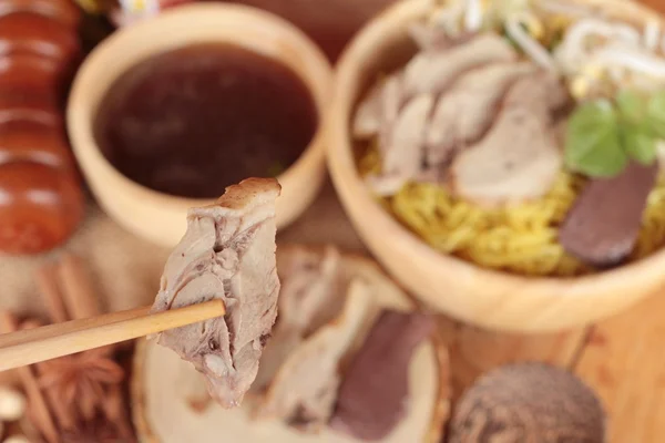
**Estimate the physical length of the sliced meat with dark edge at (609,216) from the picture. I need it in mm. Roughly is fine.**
42 millimeters

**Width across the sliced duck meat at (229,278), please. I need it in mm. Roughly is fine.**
32 millimeters

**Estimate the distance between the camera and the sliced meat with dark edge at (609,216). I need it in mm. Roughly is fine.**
364 millimeters

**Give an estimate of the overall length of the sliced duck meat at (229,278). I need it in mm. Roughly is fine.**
60 millimeters

